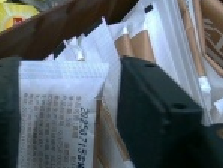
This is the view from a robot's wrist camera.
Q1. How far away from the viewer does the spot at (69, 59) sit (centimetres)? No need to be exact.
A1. Around 13 centimetres

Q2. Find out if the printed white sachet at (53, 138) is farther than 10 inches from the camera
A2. No

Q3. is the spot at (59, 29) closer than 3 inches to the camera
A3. No

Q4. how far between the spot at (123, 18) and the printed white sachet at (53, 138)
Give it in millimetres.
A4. Around 60 millimetres

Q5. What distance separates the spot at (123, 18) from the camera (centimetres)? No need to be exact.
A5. Around 14 centimetres

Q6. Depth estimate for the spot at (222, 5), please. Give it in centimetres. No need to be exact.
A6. Around 13 centimetres

